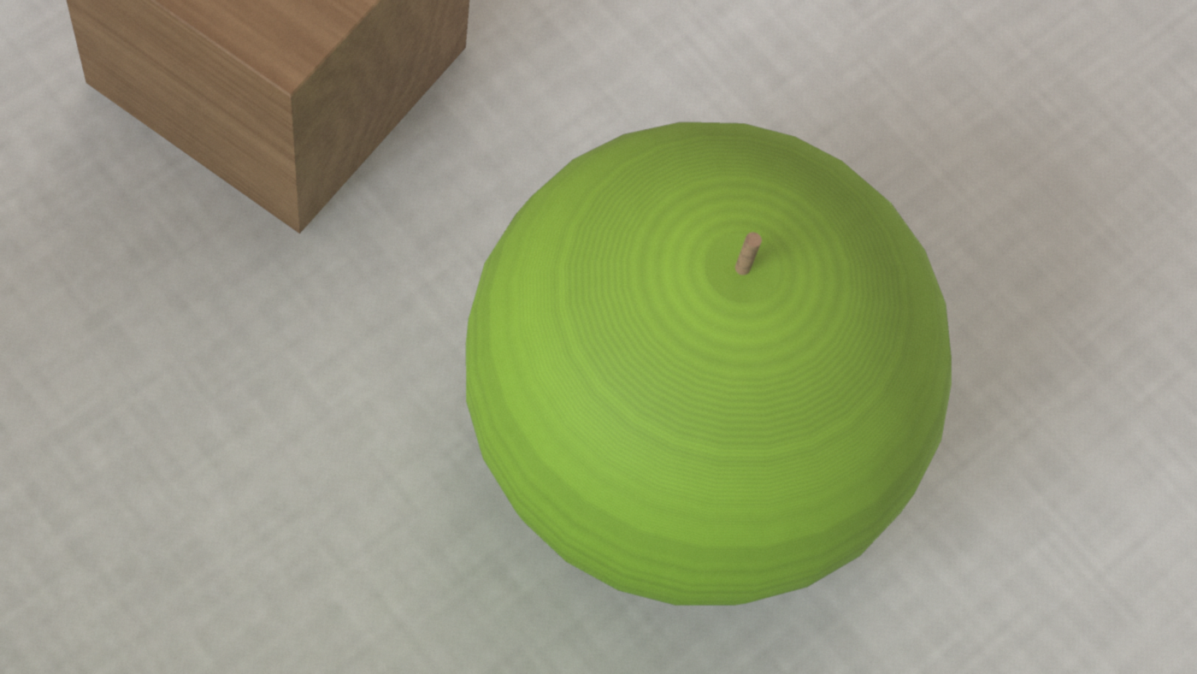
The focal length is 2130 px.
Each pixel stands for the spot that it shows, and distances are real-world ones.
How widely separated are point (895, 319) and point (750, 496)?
3.8 cm

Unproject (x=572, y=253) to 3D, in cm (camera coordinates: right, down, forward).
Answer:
(-0.4, -1.3, 34.2)

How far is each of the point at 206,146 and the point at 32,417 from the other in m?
0.06

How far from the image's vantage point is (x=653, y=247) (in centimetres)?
33.7

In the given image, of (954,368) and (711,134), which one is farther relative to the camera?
(954,368)

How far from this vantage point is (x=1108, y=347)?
424mm

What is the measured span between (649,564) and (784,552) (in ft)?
0.07

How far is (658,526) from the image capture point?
1.113ft

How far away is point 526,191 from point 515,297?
0.266 feet

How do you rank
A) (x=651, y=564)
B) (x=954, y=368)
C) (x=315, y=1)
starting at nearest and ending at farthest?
(x=651, y=564), (x=315, y=1), (x=954, y=368)

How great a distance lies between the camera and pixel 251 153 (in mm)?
398

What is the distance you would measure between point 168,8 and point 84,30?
3.8 cm

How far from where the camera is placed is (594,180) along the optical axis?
351 mm

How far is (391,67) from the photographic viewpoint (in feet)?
1.32

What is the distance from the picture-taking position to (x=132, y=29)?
38.7 cm

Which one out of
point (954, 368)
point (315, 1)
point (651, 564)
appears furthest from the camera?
point (954, 368)

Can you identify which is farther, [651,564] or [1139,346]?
[1139,346]

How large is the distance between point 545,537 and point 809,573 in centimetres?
4.5

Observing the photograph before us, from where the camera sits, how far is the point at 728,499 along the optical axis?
335mm

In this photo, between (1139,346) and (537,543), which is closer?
(537,543)

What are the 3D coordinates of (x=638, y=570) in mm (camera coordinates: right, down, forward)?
(7, 38, 349)

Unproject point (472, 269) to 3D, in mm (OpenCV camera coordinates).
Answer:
(-25, -13, 417)

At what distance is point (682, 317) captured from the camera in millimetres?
332
